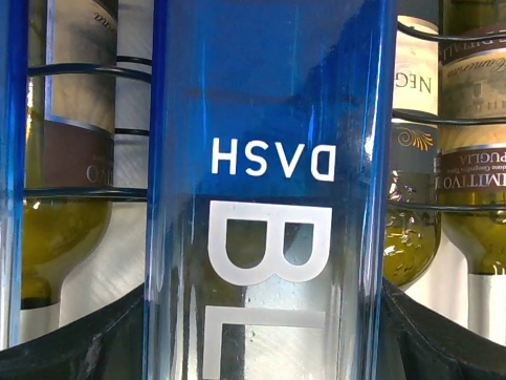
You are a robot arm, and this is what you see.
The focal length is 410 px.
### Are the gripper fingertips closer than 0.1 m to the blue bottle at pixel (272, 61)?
Yes

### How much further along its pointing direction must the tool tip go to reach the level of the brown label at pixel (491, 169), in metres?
Roughly 0.102 m ahead of the tips.

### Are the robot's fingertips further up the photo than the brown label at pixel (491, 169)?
No.

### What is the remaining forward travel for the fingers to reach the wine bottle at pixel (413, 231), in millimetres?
About 58 mm.

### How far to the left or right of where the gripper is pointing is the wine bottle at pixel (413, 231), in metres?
Estimate: 0.073 m right.

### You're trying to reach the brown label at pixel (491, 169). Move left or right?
That's right.

